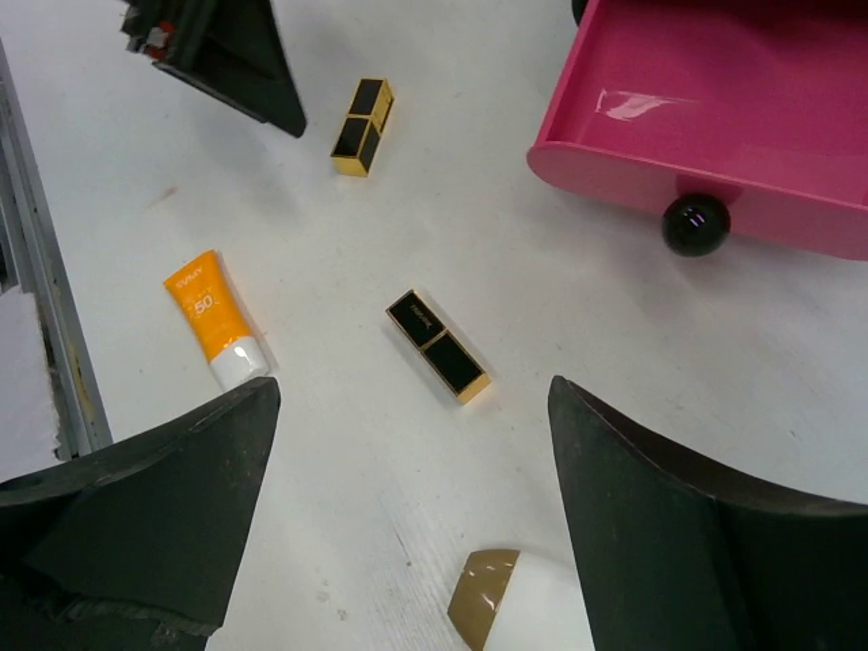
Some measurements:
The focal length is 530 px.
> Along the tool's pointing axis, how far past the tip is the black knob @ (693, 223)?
4 inches
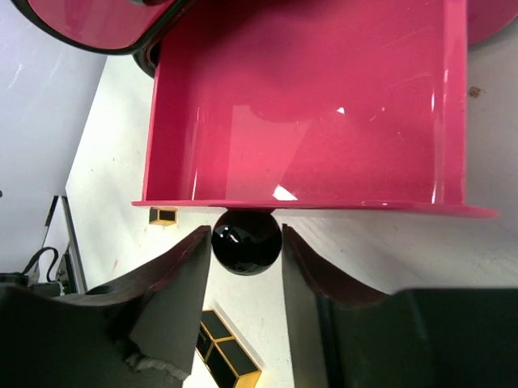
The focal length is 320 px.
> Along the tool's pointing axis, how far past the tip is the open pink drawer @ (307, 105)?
2 inches
